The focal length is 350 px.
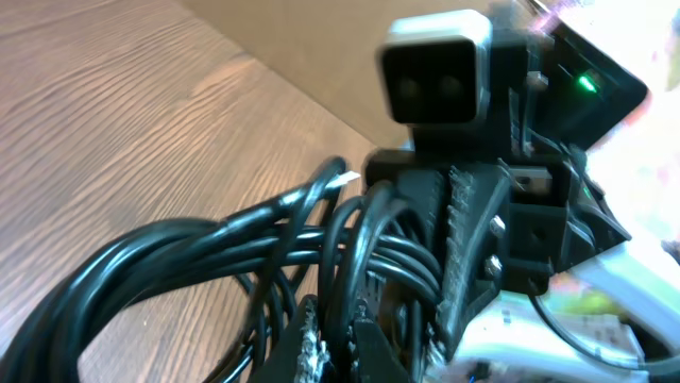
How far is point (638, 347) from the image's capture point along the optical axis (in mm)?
339

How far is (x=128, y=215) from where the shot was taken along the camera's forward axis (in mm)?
405

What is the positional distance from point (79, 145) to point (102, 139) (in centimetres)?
2.8

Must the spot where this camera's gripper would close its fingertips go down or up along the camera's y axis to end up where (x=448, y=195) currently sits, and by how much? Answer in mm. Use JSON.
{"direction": "up", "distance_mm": 32}

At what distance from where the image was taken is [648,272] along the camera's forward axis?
264 millimetres

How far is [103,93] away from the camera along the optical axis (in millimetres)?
485

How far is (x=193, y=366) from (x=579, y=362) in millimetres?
391

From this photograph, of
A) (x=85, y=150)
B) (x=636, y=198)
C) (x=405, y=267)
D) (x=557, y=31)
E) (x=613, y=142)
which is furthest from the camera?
(x=636, y=198)

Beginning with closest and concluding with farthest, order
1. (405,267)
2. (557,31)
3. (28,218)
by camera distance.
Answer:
(405,267), (557,31), (28,218)

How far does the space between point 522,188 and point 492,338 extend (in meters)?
0.243

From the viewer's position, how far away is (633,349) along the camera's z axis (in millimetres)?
338

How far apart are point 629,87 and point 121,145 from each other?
52.4 centimetres

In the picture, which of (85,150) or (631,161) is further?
(631,161)

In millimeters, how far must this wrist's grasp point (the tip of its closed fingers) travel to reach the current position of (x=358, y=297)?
12

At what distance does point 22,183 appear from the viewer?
359 mm

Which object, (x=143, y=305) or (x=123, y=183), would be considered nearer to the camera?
(x=143, y=305)

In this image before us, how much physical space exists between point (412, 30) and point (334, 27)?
2.098 ft

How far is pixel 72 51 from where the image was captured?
0.497 m

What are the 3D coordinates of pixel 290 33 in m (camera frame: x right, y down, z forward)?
(-0.109, -0.343, 0.745)

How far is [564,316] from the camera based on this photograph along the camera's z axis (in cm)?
37.3

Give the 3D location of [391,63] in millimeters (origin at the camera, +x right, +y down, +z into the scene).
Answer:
(22, -55, 148)

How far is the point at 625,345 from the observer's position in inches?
13.43

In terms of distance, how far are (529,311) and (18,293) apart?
0.493 m

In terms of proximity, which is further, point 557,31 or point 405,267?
point 557,31

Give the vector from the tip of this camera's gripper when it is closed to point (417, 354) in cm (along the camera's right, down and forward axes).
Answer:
(2.7, 2.1, 2.0)

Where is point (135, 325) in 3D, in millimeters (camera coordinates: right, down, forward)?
(-207, 134, 345)

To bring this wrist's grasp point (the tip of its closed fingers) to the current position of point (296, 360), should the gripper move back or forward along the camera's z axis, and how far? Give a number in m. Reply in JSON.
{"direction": "back", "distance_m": 0.033}
